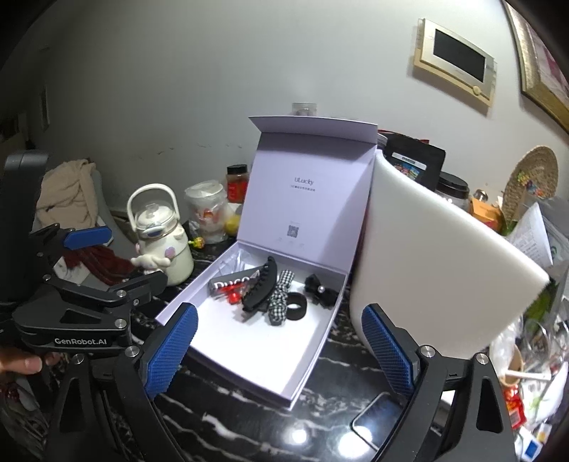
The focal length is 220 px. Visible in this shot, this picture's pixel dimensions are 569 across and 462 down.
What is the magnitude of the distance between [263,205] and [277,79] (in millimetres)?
350

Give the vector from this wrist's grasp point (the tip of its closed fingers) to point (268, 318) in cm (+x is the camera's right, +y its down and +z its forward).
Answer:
(-2.1, 8.8, 21.7)

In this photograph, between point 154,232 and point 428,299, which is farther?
point 154,232

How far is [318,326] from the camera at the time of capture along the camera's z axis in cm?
33.1

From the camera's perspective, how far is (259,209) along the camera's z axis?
407mm

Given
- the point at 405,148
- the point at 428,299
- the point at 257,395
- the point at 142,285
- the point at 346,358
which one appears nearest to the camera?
the point at 142,285

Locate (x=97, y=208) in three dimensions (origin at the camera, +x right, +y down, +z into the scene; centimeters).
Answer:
(-81.8, -15.2, 72.2)

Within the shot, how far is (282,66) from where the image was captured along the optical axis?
0.42 m

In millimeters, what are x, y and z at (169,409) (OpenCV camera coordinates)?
(-153, 231, 208)

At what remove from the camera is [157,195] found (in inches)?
31.15

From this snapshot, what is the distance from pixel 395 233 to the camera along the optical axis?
0.23 meters

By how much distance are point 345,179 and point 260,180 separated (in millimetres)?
159

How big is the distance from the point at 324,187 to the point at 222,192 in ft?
0.79

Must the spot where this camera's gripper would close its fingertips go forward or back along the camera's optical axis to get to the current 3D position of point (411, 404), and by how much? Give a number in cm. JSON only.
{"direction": "back", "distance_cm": 8.3}

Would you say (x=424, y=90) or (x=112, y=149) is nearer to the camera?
(x=424, y=90)

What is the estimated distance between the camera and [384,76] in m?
0.36

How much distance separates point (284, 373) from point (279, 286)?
13.9cm

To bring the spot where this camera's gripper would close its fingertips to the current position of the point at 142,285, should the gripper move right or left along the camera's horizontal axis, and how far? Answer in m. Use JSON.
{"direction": "left", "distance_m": 0.098}

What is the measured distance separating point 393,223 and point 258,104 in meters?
0.48

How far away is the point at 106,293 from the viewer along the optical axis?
0.334 ft

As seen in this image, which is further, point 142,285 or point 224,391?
point 224,391

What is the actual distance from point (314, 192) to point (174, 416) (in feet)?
1.35

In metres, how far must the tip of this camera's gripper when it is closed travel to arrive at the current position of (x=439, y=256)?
0.16

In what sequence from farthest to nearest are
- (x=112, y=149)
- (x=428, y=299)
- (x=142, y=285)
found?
(x=112, y=149)
(x=428, y=299)
(x=142, y=285)

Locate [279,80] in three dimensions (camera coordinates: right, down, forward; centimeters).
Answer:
(-0.2, -41.0, 44.4)

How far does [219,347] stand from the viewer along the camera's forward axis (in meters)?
0.30

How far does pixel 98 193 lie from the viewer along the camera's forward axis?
28.57 inches
